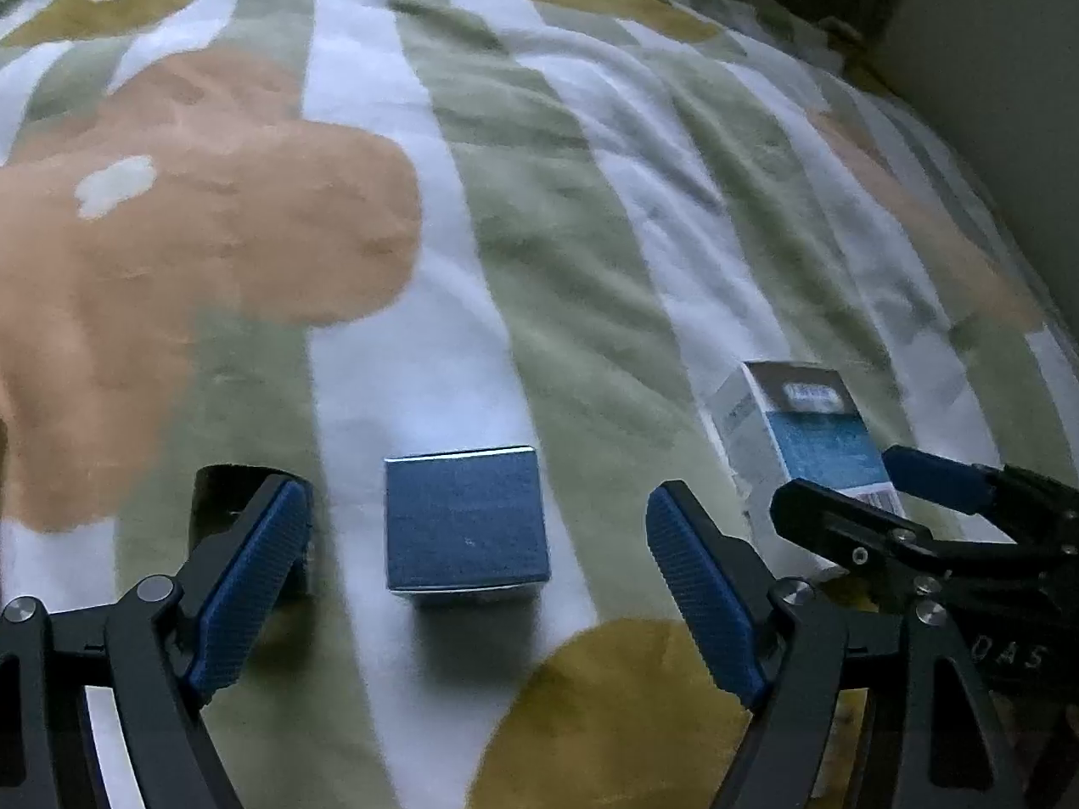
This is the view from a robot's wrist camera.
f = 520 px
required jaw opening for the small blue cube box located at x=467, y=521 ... 3.9 cm
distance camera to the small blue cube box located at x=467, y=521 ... 12.3 cm
